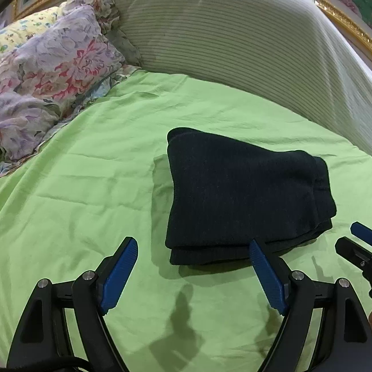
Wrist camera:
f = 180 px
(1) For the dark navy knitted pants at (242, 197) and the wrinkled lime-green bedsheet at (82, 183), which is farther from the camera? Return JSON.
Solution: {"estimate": "wrinkled lime-green bedsheet"}
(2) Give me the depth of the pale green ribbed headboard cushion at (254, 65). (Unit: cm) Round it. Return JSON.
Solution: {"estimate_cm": 34}
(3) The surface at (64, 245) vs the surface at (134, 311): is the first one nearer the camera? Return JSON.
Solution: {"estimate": false}
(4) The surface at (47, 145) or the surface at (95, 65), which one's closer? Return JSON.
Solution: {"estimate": "surface at (47, 145)"}
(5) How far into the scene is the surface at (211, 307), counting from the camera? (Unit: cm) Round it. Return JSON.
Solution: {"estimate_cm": 16}
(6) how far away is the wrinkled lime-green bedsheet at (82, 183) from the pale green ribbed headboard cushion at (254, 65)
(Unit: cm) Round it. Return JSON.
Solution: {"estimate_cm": 44}
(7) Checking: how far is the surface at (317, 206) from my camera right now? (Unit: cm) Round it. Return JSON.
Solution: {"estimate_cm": 19}
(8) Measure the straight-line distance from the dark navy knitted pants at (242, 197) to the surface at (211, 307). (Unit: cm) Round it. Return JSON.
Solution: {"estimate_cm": 13}
